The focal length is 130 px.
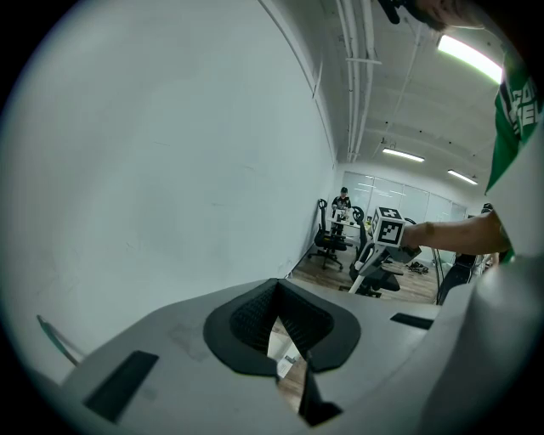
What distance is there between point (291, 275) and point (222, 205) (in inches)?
62.06

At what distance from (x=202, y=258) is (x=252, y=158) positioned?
474 millimetres

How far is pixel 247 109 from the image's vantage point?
1.444 feet

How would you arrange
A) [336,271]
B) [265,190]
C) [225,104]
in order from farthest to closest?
[336,271], [265,190], [225,104]

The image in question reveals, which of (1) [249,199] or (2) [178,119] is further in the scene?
(1) [249,199]

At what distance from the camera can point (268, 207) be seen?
77.9cm

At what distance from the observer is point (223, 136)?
39.4 cm

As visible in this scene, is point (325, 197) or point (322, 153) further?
point (325, 197)

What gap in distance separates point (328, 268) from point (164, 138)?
242.4cm

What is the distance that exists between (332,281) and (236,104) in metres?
2.151

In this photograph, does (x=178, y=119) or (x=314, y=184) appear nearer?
(x=178, y=119)

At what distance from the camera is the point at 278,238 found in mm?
1034

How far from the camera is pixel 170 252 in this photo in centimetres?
32.7

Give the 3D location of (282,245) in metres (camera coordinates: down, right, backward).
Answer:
(0.259, 0.076, -1.161)

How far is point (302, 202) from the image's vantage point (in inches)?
54.06

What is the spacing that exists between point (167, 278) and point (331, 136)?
2.790 metres

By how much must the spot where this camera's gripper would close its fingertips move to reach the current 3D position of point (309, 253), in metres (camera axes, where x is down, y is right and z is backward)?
(0.645, 0.664, -2.232)

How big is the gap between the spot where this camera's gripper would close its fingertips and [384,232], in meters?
0.276

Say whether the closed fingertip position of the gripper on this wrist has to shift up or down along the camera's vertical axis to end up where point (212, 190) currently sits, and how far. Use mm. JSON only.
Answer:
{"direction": "up", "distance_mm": 146}

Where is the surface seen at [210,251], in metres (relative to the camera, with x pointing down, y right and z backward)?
(0.140, -0.255, -0.471)

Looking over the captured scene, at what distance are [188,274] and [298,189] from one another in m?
1.069

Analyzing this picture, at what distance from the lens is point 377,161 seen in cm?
342.4

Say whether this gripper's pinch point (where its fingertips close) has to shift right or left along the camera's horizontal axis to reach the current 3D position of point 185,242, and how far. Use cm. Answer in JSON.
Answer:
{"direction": "left", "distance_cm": 30.0}

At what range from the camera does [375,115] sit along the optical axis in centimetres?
215.3

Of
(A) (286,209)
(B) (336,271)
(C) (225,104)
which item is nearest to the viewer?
(C) (225,104)

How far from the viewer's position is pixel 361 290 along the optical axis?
4.338 ft

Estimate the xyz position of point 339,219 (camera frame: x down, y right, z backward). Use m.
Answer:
(0.056, 1.374, -2.541)
